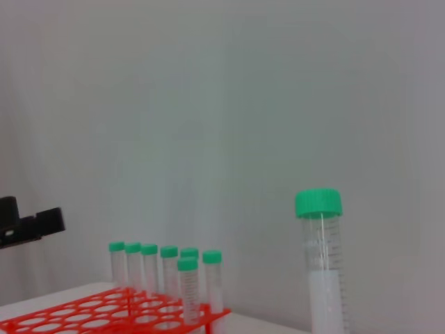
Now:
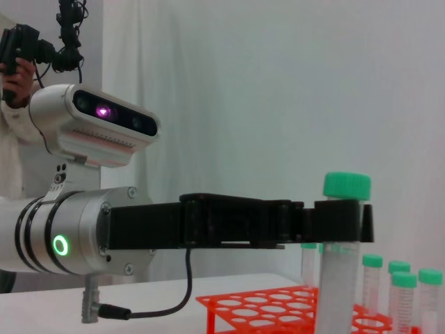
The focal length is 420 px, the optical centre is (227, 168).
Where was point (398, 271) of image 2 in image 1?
[185, 257]
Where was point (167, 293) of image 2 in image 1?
out of view
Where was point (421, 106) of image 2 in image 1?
[206, 107]
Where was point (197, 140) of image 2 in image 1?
[5, 155]
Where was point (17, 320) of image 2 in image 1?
out of view
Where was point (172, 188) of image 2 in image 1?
out of view
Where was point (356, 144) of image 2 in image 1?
[159, 145]
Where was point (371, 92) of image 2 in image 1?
[166, 95]
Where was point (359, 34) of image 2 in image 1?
[149, 41]
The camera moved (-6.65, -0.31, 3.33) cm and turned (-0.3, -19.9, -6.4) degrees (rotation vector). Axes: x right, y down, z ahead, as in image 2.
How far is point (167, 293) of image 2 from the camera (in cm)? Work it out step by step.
Match in image 1: out of view, so can't triangulate
Depth by eye ≈ 68.6 cm
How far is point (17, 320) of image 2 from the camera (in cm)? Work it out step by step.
Match in image 1: out of view, so can't triangulate
Depth by eye ≈ 54.0 cm
